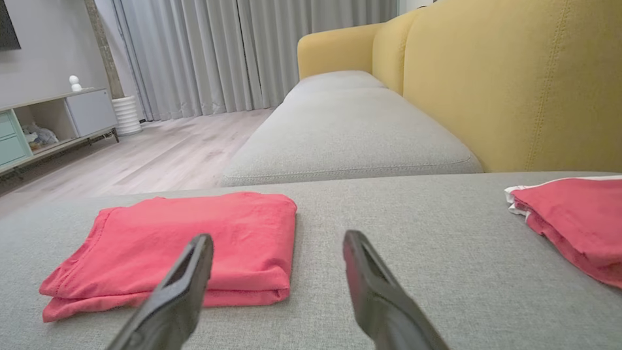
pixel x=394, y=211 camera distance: 0.36 metres
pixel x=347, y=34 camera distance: 2.73 metres
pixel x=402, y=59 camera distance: 1.62 metres
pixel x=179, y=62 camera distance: 3.70 metres
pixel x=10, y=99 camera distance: 2.19 metres
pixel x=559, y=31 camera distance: 0.53 metres
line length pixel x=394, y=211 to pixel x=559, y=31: 0.41 metres
